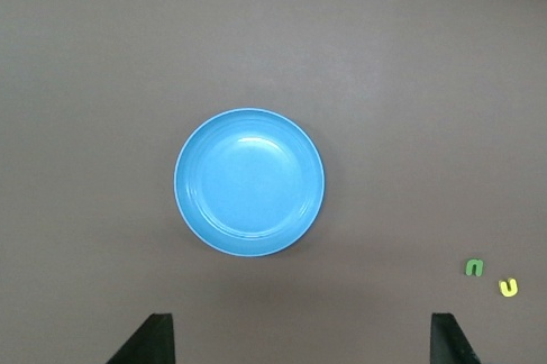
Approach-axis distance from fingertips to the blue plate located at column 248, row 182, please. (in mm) 432mm along the approach axis.
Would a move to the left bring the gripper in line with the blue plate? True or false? true
